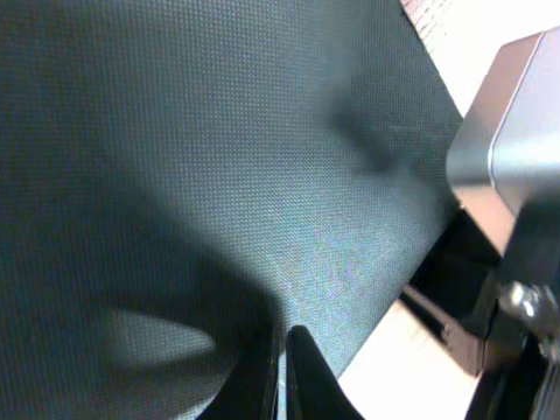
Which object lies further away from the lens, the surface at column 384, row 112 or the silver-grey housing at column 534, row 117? Given the surface at column 384, row 112 and the silver-grey housing at column 534, row 117, the farther one from the lens is the surface at column 384, row 112.
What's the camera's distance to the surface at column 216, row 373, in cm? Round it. The z-distance from the camera to the surface at column 216, row 373 is 9 cm.
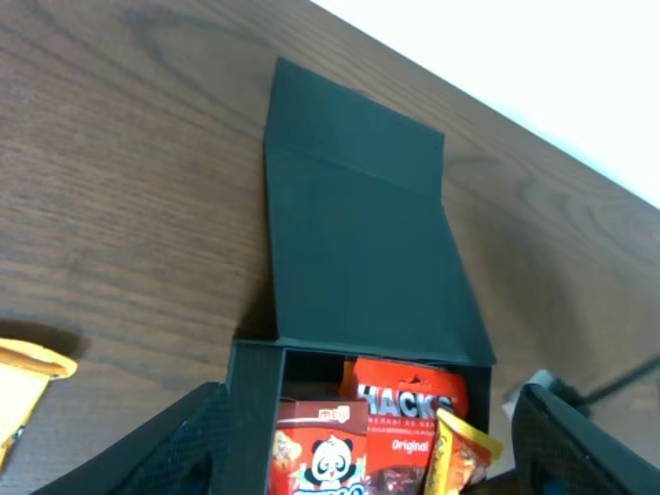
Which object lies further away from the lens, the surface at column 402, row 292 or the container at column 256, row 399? Given the surface at column 402, row 292 and the container at column 256, row 399, the farther one from the lens is the surface at column 402, row 292.
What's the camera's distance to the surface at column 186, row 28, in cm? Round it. The z-distance from the camera to the surface at column 186, row 28 is 35 cm.
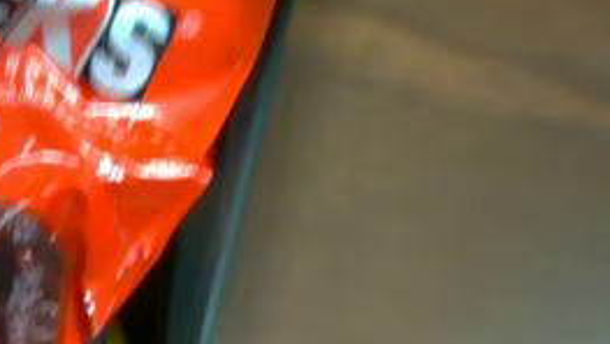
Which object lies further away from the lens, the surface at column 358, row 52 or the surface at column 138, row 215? Given the surface at column 358, row 52 and the surface at column 138, row 215, the farther one from the lens is the surface at column 358, row 52.
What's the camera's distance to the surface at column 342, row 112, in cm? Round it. The z-distance from the camera to the surface at column 342, row 112 is 25 cm.
